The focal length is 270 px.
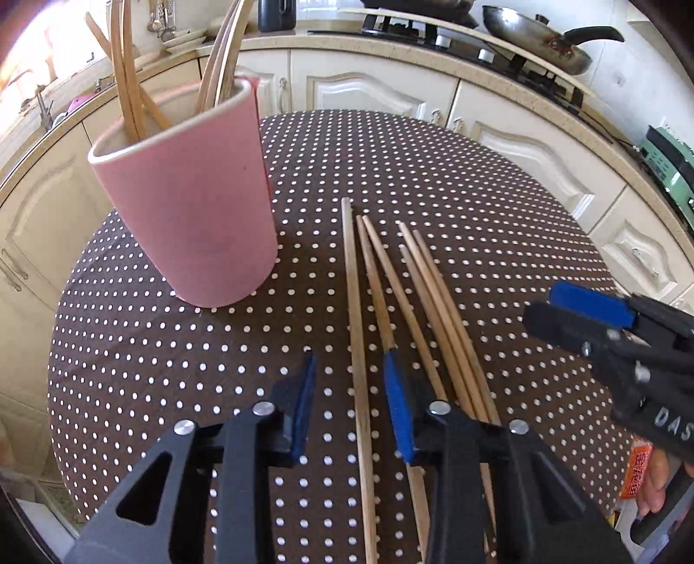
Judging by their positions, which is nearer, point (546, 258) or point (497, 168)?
point (546, 258)

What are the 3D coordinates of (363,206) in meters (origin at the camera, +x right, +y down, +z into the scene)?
(0.011, -0.066, 0.201)

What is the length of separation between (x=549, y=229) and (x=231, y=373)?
0.308 m

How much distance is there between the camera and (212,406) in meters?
0.118

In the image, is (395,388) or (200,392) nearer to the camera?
(395,388)

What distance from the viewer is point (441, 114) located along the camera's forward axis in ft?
1.420

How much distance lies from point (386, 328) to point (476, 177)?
20.7 centimetres

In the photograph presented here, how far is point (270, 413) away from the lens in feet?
0.241

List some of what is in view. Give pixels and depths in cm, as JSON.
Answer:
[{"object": "loose chopsticks", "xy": [427, 299], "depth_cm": 15.9}, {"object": "pink holder", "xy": [195, 208], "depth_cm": 9.0}]

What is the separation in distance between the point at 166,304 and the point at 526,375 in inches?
9.32

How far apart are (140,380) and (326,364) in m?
0.115

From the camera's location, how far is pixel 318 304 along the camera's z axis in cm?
15.5

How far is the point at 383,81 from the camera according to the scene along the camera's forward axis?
430mm

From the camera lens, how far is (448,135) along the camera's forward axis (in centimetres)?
29.1

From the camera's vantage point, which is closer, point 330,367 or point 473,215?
point 330,367

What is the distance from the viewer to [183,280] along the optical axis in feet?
0.419

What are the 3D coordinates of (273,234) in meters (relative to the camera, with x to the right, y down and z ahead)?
(-0.046, -0.034, 0.154)

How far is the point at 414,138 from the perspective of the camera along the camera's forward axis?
0.275 meters
